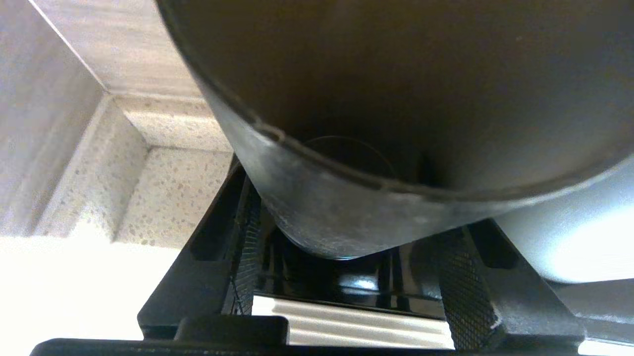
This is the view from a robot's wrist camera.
[request] How far is pixel (212, 142) from me, looking through this camera?
[reply] ~9.4 in
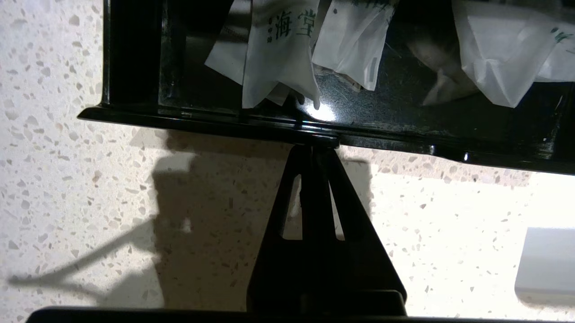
[request] How far is pixel (59, 93) from me, looking through this camera?
[reply] ~5.7 in
